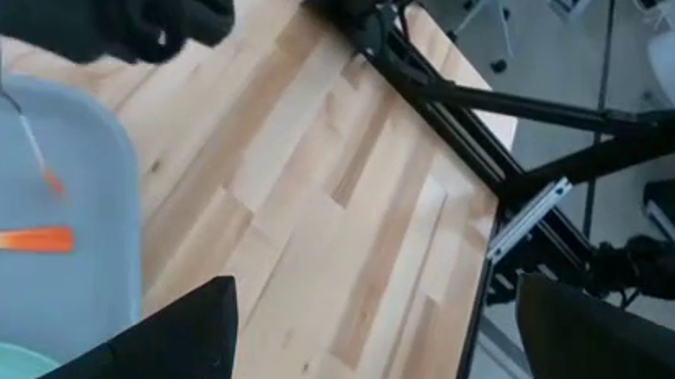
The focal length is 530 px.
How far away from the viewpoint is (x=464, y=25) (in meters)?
2.58

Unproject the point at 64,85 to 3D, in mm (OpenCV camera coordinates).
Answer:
(-217, -82, 417)

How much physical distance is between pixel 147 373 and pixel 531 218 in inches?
29.73

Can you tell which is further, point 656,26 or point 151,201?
point 656,26

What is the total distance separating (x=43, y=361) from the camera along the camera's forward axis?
338 mm

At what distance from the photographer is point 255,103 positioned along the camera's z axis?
22.37 inches

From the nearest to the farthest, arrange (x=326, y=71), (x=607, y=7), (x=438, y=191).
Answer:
(x=326, y=71), (x=438, y=191), (x=607, y=7)

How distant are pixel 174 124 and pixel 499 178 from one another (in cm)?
50.9

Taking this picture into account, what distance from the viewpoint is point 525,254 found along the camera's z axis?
0.87 metres

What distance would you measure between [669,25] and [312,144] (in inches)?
191.77

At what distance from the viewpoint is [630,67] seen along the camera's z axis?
13.423 feet

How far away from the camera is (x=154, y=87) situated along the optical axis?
1.627ft

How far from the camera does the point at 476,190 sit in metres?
0.79

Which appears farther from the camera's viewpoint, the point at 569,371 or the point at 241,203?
the point at 241,203

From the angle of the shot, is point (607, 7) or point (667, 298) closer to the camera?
point (667, 298)

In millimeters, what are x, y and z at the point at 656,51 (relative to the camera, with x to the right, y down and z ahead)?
(2633, -1141, 4428)

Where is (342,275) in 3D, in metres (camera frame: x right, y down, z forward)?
(0.005, 0.093, 0.570)

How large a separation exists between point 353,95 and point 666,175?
3624 millimetres

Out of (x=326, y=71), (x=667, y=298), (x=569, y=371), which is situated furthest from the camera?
(x=667, y=298)

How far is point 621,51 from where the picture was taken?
13.470 ft

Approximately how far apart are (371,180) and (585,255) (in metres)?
0.47

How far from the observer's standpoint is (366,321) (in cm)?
57.2

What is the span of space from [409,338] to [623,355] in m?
0.55
